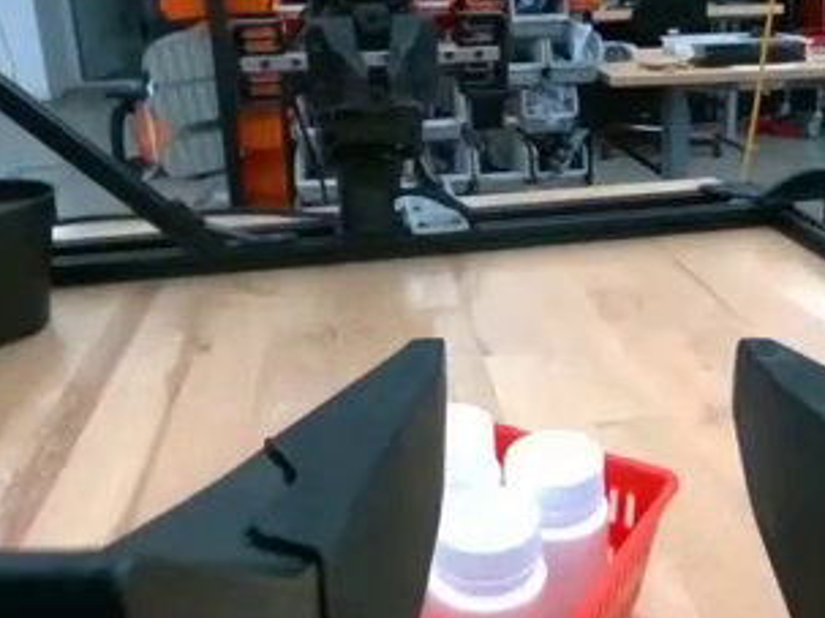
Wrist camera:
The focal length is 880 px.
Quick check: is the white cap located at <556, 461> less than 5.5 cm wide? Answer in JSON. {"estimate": true}
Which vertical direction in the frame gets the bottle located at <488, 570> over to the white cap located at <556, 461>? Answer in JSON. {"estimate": "up"}
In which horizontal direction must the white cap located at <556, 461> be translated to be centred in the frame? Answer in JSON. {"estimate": "left"}
